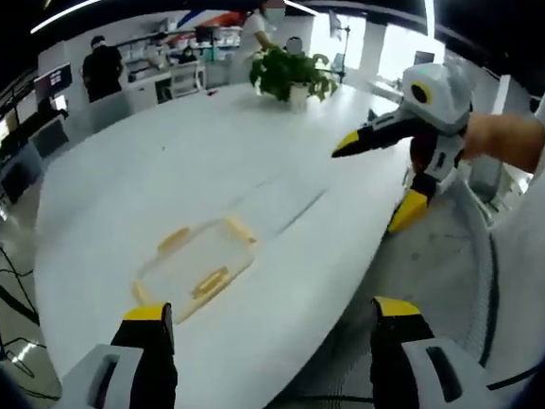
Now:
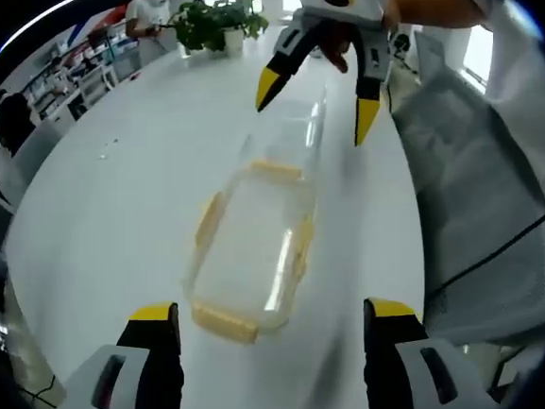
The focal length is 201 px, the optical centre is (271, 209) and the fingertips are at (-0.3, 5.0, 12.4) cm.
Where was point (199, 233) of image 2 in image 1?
[162, 246]
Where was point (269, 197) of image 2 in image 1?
[221, 247]
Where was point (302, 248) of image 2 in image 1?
[208, 288]
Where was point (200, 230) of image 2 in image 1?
[164, 244]
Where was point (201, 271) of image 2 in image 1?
[152, 269]
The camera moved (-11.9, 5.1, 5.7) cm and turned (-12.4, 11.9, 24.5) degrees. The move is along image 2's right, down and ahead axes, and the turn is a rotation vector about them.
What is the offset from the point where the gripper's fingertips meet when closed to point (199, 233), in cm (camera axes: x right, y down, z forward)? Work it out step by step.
Same point in image 1: (162, 246)
Lens distortion: too large to triangulate
Depth by eye ≈ 18.7 cm
Right of the camera ≈ -7.0 cm
Down from the camera ≈ 2.4 cm
From the fingertips = (right, down, depth) - fingertips = (-7.0, 2.4, 18.7) - (-0.3, 5.0, 12.4) = (-6.7, -2.6, 6.3) cm
Would the fingertips close on that exact spot? no
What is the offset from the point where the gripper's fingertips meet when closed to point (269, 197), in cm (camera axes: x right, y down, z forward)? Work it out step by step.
Same point in image 1: (221, 247)
Lens distortion: small
Corrected for the turn = (221, 247) rotated by (12.4, -11.9, -24.5) degrees = (189, 232)
Shift in x = 189 - 269 = -80 px
Pixels from centre = 189 - 271 = -82 px
Depth = (focal length * move right - pixels from centre * move ahead) / shift = (201 * (-11.9) - (-82) * 5.7) / (-80) = (-2391.9 - (-467.4)) / (-80) = -1924.5 / (-80) = 24.1 cm
Right of the camera = (x - centre x) * depth / focal length = (269 - 271) * 24.1 / 201 = -0.2 cm
Down from the camera = (y - centre y) * depth / focal length = (197 - 209) * 24.1 / 201 = -1.4 cm
From the fingertips = (right, down, depth) - fingertips = (-0.2, -1.4, 24.1) - (-0.3, 5.0, 12.4) = (0.1, -6.4, 11.7) cm
Would the fingertips close on that exact spot? no
